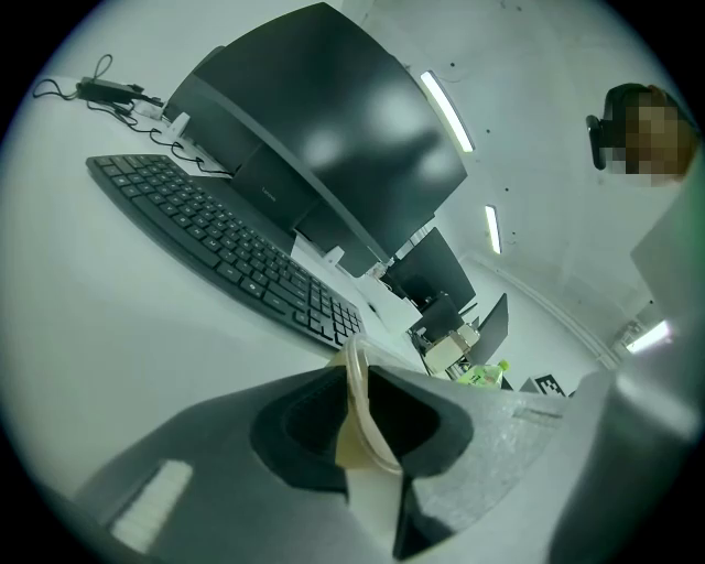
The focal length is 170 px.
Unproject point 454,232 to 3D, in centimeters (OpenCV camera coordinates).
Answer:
(223.3, -112.3, 330.6)

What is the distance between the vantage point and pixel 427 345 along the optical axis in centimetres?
61.5

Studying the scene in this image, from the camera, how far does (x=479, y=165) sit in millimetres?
1893

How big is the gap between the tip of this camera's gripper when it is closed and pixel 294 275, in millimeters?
147

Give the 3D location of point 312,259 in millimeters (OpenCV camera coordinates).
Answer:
(-97, -55, 377)

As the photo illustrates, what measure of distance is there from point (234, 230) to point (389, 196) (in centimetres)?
26.1

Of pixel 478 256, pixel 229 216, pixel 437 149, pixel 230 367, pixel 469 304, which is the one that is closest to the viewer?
pixel 230 367

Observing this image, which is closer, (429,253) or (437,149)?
(437,149)

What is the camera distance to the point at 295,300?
6.97 inches

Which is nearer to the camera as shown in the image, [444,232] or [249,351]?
[249,351]

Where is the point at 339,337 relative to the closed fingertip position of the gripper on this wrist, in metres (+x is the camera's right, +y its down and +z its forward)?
(-0.025, 0.013, 0.087)

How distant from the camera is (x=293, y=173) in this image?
283mm

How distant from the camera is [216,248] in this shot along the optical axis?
0.126m

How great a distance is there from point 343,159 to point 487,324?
2.469 feet

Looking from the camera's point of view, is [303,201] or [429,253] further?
[429,253]

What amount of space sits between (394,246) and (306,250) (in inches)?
8.14

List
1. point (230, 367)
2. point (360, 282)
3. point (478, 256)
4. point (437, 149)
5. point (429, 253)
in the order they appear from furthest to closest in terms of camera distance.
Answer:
1. point (478, 256)
2. point (429, 253)
3. point (360, 282)
4. point (437, 149)
5. point (230, 367)

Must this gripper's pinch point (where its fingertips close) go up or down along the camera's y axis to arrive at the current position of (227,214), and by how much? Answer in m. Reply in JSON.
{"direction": "up", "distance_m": 0.140}

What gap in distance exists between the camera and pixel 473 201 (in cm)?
251.8

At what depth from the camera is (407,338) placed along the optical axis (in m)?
0.561

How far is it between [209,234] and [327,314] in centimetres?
16.1

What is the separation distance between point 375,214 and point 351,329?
21.0 centimetres

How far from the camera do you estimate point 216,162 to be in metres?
0.271

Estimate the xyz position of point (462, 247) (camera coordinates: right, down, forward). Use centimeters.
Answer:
(256.8, -85.8, 351.9)

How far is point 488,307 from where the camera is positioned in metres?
2.686

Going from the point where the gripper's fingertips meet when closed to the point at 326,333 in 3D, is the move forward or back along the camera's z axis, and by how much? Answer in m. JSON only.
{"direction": "forward", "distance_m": 0.073}

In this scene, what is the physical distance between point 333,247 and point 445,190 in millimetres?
324
